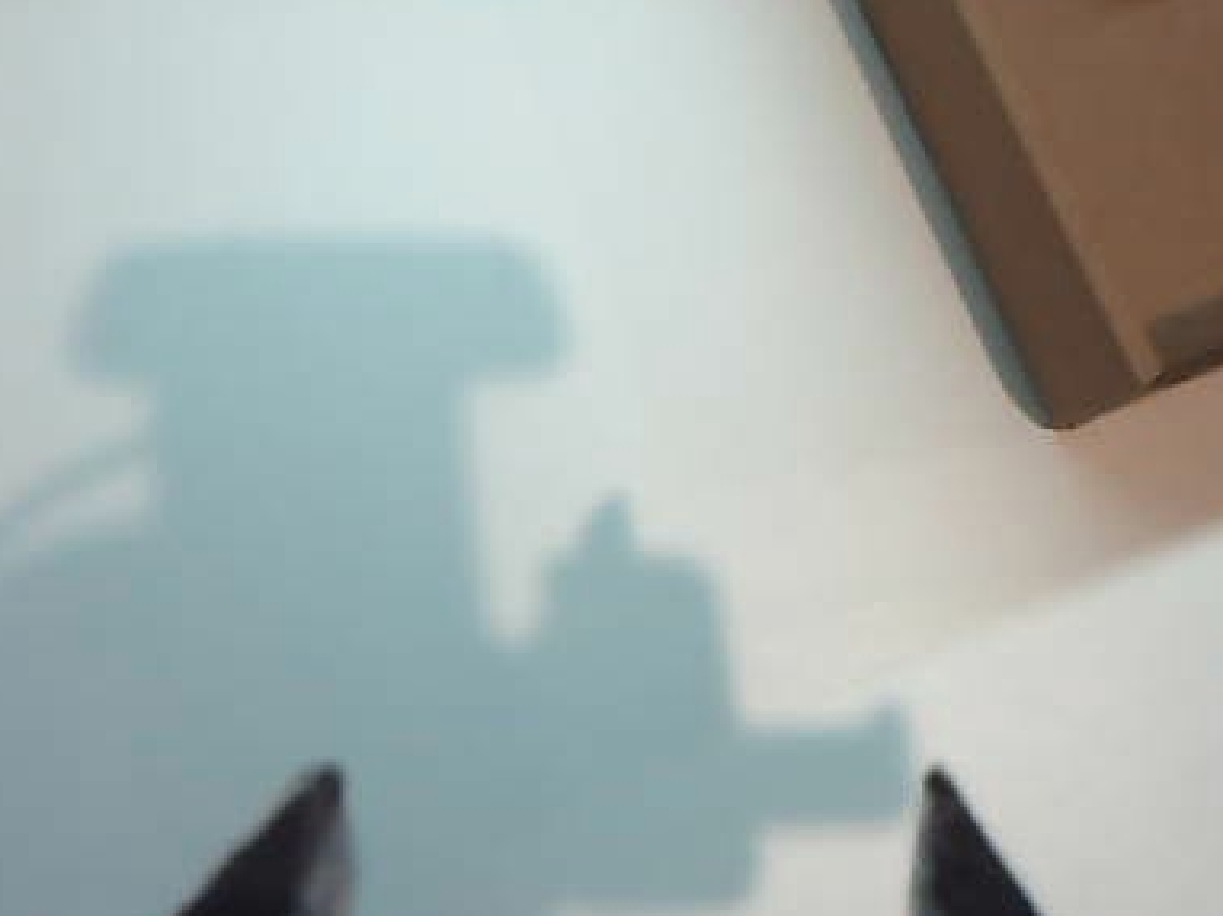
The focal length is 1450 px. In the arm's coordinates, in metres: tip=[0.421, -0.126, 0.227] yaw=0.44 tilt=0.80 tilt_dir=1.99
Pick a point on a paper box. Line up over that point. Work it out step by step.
Paper box: at (1003, 116)
Going straight down, the gripper lands at: (698, 737)
Offset right in the image: about 0.049 m
Offset up in the image: about 0.103 m
Image right, in the arm's axes = (cos(yaw), sin(yaw)) = (cos(0.44), sin(0.44)) = (0.905, 0.426)
Image up, in the arm's axes = (-sin(yaw), cos(yaw)) = (-0.426, 0.905)
Move = offset right * image right + offset up * image up = 0.049 * (0.905, 0.426) + 0.103 * (-0.426, 0.905) = (0.000, 0.114) m
Goal = tip + move = (0.421, -0.126) + (0.000, 0.114) = (0.421, -0.012) m
Distance to move = sqrt(0.000^2 + 0.114^2) = 0.114 m
Lined up before the move (within 0.02 m)? 0.114 >= 0.02, so no
